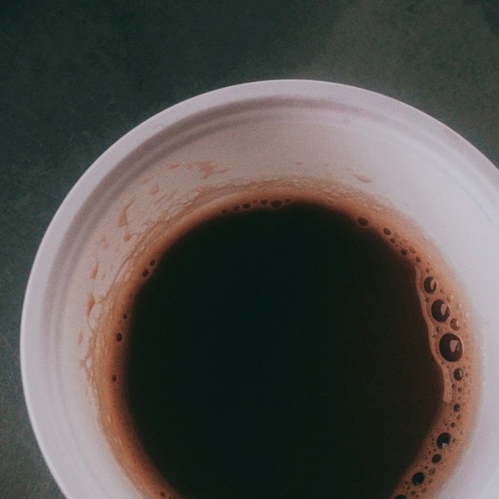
Find the depth of the brown liquid. Report lengths in cm. Roughly is fine.
=> 16 cm
